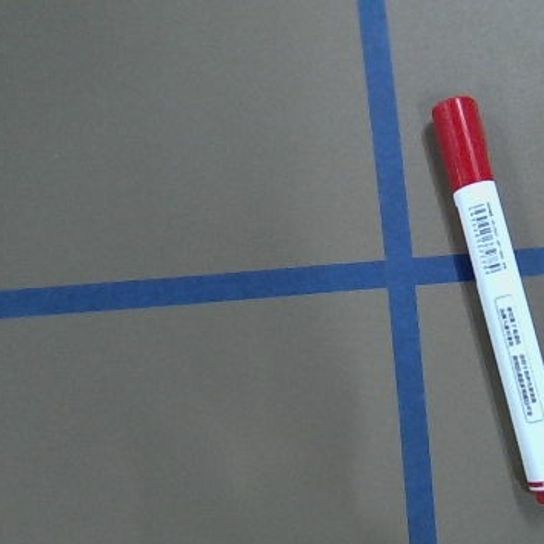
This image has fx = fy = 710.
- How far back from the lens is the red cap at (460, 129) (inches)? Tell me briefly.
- The distance between the lens and the red cap at (460, 129) is 9.6 inches.
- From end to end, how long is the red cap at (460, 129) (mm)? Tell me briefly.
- Measured end to end, the red cap at (460, 129) is approximately 29 millimetres.
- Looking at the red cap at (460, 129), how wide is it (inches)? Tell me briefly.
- To fit around the red cap at (460, 129), the fingers should spread 0.6 inches.
